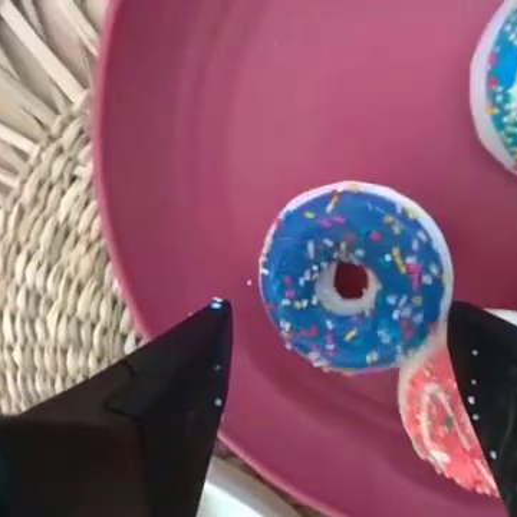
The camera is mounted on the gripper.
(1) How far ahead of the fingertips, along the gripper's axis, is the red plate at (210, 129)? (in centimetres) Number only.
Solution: 3.1
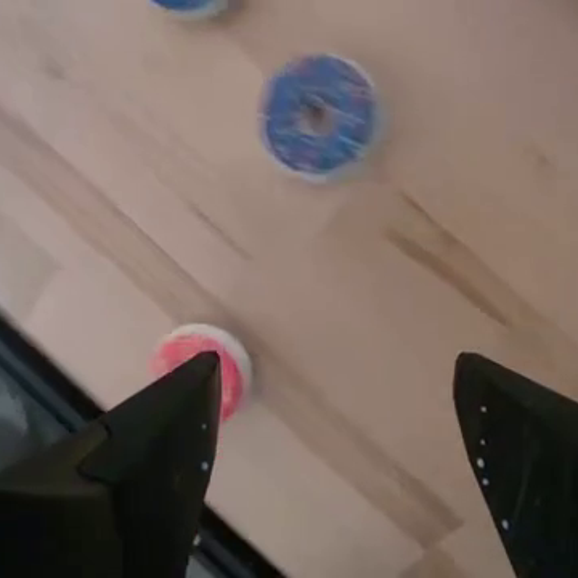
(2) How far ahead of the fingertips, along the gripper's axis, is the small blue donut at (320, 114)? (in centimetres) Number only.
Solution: 11.4
